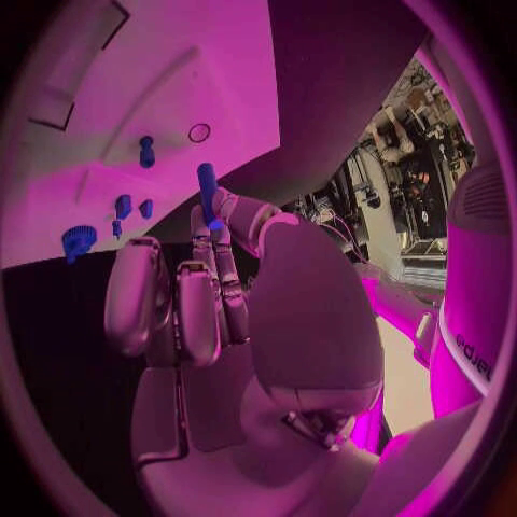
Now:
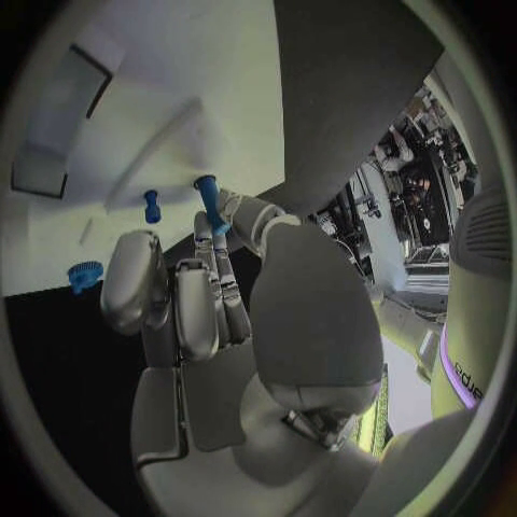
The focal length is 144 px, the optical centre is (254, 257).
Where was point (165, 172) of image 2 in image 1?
[162, 117]
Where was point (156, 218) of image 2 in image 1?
[150, 161]
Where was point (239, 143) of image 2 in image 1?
[234, 95]
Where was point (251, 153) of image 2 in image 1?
[246, 107]
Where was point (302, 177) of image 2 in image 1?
[297, 144]
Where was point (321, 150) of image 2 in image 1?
[316, 115]
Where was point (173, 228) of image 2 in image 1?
[167, 188]
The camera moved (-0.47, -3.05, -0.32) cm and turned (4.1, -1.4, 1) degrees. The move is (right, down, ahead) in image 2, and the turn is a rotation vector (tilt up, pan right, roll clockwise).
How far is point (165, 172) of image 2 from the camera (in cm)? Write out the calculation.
In image 1: (162, 117)
Lens distortion: too large to triangulate
Estimated depth ≈ 9.2 cm
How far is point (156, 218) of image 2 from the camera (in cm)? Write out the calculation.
In image 1: (150, 161)
Lens distortion: too large to triangulate
Estimated depth ≈ 9.9 cm
